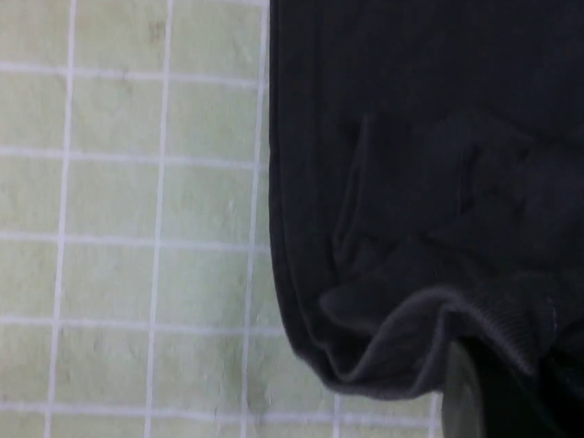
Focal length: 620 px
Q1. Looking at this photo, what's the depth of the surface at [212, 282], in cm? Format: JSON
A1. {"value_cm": 31}

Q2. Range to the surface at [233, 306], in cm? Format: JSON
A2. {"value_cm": 31}

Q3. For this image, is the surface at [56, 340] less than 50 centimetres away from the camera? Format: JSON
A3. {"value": true}

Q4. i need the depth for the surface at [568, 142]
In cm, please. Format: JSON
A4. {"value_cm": 30}

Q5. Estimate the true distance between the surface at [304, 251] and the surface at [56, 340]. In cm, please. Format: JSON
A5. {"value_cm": 13}

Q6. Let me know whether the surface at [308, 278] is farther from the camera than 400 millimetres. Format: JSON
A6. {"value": false}

